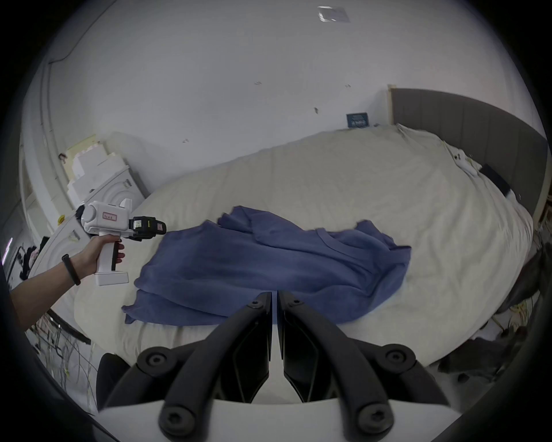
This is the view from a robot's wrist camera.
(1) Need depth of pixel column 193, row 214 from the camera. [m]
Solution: 0.547 m
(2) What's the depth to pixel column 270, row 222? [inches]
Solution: 14.8 in
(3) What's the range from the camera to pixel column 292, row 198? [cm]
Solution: 45.4 cm
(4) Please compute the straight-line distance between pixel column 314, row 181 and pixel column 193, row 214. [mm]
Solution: 435 mm
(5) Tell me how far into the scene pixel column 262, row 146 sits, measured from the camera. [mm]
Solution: 1114 mm
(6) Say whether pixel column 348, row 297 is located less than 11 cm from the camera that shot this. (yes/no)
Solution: no
